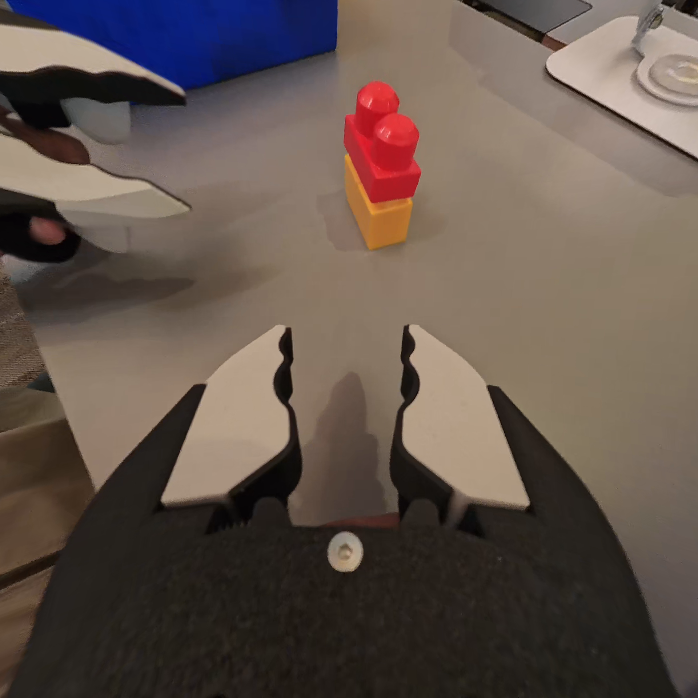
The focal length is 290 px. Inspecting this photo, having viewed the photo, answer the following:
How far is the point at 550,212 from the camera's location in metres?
0.249

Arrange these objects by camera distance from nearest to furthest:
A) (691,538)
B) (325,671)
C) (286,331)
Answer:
1. (325,671)
2. (286,331)
3. (691,538)

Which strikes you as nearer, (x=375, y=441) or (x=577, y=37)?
(x=375, y=441)

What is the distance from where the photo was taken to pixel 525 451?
0.071 m

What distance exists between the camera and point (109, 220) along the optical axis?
0.503 ft

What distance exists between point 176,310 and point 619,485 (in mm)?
315

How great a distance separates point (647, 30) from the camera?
0.317 meters

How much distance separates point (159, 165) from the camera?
0.916 feet

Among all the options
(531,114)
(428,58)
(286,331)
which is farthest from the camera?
(428,58)

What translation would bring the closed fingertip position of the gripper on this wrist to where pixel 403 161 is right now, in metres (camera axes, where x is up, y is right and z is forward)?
(0.103, 0.033, 0.033)

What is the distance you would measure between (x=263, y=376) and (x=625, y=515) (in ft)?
0.712

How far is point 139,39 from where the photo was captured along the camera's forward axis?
270 millimetres

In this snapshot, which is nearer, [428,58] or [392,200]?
[392,200]

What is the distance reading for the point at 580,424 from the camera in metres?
0.186

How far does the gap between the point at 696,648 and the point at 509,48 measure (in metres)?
0.529

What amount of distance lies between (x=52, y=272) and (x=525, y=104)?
0.464m

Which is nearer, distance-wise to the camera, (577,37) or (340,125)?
(340,125)

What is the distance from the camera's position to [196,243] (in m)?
0.245

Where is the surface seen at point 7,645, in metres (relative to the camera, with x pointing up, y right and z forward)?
(-0.166, -0.191, 0.164)

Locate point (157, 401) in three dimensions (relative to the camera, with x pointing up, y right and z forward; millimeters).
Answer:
(-36, -129, 197)

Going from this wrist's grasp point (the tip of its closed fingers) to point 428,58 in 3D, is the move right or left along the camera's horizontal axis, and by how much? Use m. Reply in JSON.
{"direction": "right", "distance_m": 0.090}

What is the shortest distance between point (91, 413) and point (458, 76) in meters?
0.464

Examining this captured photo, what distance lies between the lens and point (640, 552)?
0.527 feet

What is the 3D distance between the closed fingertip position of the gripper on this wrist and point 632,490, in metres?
0.193

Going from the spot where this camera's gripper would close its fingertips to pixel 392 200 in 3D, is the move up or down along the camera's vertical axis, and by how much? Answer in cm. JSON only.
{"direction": "up", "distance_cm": 9.3}

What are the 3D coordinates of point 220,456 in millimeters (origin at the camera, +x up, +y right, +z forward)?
(-25, -30, 69)

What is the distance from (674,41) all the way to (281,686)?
1.970 feet
